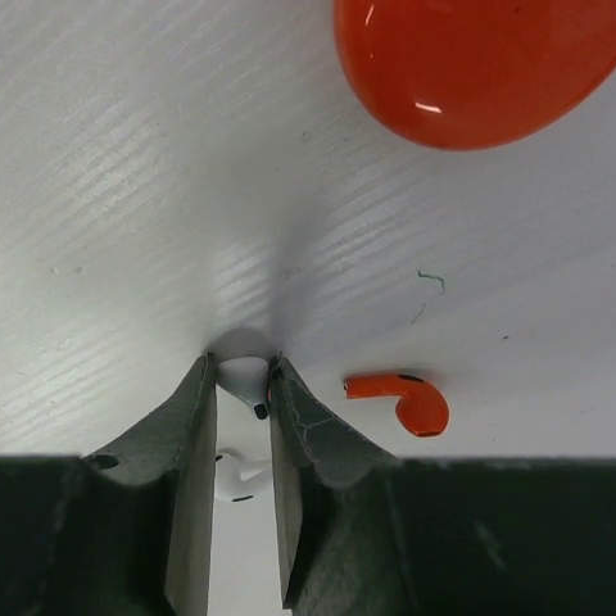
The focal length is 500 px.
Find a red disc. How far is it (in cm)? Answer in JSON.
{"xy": [483, 58], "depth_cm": 8.0}
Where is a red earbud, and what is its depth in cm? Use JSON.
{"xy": [424, 407], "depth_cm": 15.0}
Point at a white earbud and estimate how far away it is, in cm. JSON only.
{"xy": [243, 376], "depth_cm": 14.4}
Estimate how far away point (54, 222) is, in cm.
11.7
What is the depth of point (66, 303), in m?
0.13
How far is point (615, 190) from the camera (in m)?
0.11
